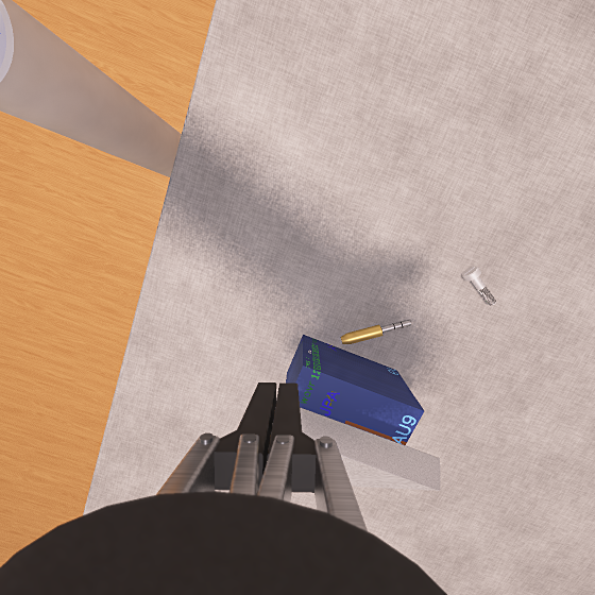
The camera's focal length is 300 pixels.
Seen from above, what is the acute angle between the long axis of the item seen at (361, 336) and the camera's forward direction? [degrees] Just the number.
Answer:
69
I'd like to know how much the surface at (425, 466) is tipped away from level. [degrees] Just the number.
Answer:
47
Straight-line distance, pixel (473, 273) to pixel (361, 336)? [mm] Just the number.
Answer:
115
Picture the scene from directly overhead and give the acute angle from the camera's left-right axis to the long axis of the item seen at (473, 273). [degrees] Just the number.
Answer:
50
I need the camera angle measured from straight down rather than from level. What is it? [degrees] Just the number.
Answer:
13
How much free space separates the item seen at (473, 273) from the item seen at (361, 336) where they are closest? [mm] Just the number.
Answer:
62
